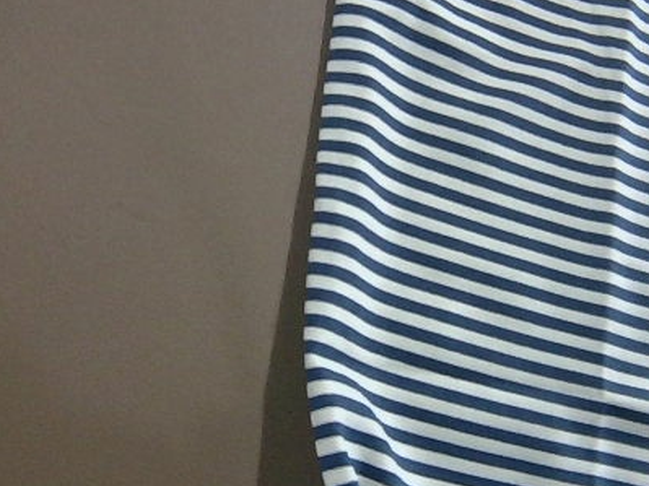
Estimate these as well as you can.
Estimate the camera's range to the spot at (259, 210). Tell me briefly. It's about 7.4 inches away.
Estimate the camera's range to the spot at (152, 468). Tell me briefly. Looks like 6.8 inches.
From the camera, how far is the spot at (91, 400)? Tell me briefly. Around 6.8 inches.
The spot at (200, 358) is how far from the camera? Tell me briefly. Estimated at 7.0 inches.
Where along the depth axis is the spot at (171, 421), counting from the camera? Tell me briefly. 6.9 inches.
